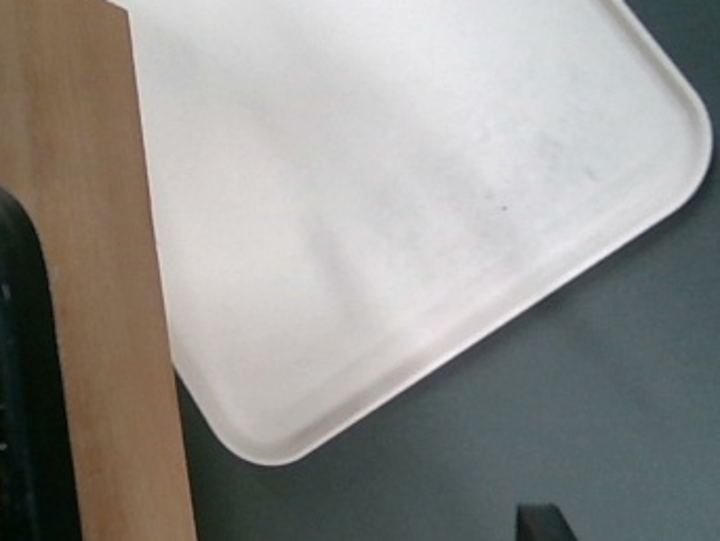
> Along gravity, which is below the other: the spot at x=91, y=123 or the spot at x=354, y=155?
the spot at x=354, y=155
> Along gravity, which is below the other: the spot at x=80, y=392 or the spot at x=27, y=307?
the spot at x=80, y=392
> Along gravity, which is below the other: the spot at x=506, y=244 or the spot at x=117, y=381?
the spot at x=506, y=244
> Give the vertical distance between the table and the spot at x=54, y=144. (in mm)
205 millimeters
